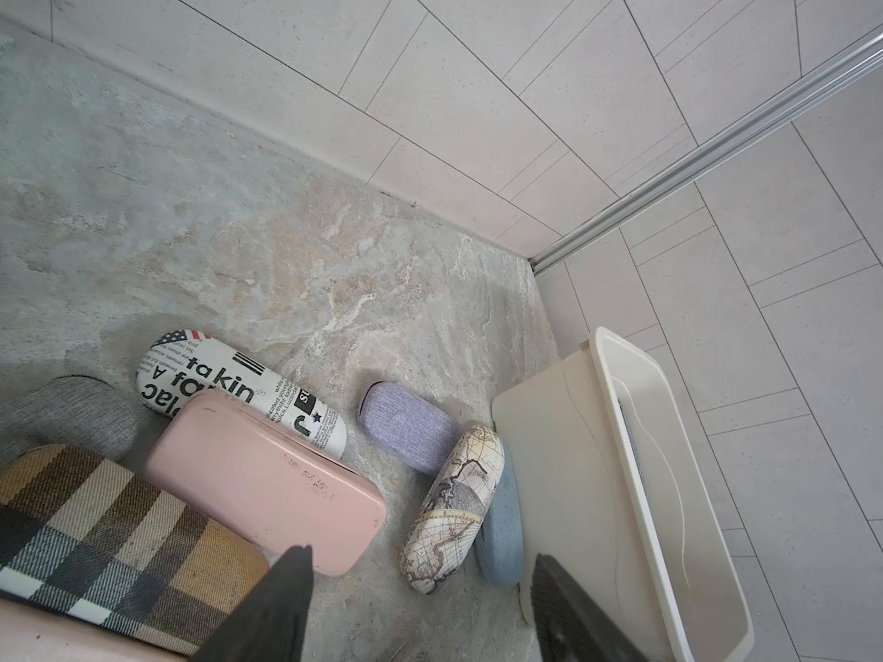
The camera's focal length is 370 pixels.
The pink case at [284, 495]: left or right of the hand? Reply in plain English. To line up with the pink case at [284, 495], the gripper must shift left.
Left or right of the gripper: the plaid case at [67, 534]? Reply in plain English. Relative to the end effector, the plaid case at [67, 534] falls on the left.
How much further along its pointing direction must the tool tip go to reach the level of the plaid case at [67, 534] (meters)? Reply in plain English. Moving straight along its axis, the tool tip reaches the level of the plaid case at [67, 534] after 0.055 meters.
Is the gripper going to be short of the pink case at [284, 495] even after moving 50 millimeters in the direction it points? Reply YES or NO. YES
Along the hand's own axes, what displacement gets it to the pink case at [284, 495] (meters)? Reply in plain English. Measured from the fingertips in gripper coordinates, the pink case at [284, 495] lies 0.098 meters to the left, 0.112 meters down and 0.122 meters forward.
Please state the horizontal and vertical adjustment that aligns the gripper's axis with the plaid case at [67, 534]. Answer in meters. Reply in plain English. The sideways and vertical offset from the gripper's axis to the plaid case at [67, 534] is 0.168 meters to the left and 0.063 meters down.
